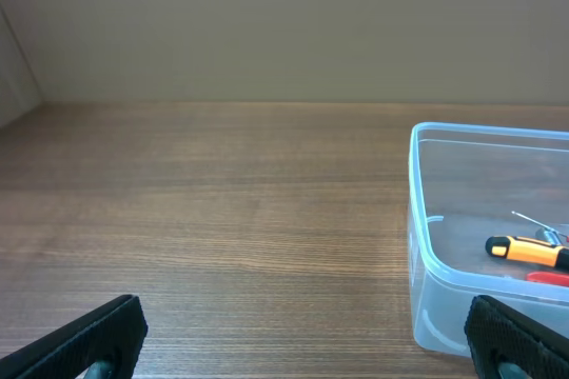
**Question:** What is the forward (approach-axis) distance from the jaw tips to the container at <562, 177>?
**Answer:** Approximately 22.3 cm.

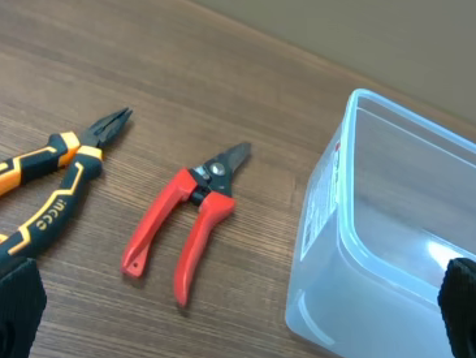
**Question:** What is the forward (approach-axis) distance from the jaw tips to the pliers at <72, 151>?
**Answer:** Approximately 18.2 cm.

